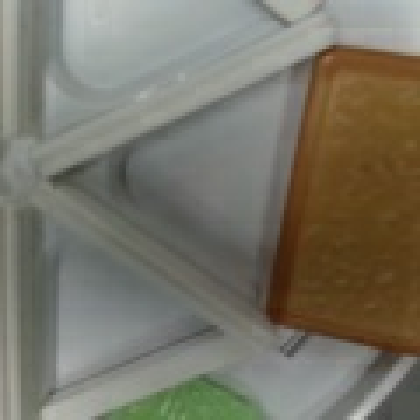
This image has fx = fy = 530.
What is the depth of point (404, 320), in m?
0.155
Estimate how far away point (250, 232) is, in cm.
16.6
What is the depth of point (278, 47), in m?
0.135
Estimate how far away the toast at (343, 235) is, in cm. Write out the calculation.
Physical span ≈ 8.2 cm
Endpoints: (343, 50), (343, 337)
Apparent span = 337 - 50 = 287 px
Distance = focal length × physical span / apparent span = 530 × 8.2 / 287 = 15.1 cm
